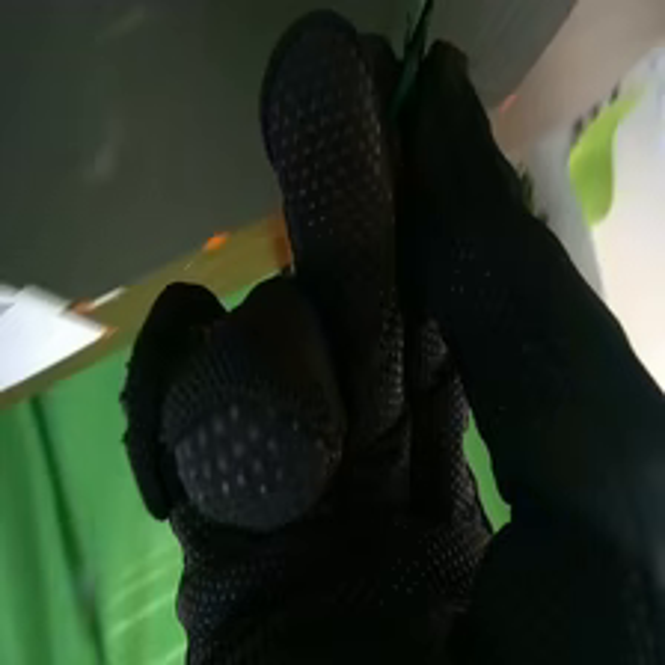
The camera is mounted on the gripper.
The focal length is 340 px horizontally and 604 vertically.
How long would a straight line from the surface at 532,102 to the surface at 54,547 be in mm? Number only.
1493

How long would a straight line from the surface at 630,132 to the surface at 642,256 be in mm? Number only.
495

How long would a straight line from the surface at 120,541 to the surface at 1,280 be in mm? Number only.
1173

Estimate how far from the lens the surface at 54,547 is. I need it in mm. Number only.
1119

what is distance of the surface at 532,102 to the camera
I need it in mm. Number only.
378

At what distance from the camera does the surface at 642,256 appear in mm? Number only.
2321

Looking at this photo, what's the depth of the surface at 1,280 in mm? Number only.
208

